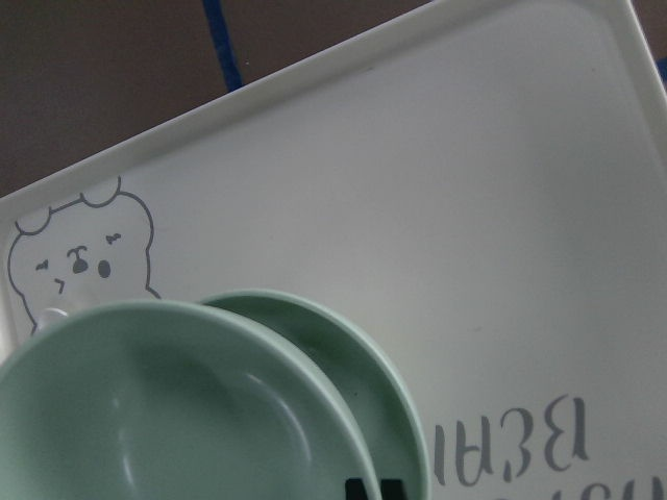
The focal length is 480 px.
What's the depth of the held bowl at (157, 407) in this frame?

19.0 centimeters.

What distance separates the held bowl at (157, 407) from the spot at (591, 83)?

22.2 centimeters.

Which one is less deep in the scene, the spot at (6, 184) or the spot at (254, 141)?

The spot at (254, 141).

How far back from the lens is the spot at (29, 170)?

30.1 centimeters.

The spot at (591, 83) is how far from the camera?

20.2 centimeters.

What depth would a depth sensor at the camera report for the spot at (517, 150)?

21.1 centimeters.

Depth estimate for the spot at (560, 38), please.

20.6 centimeters.

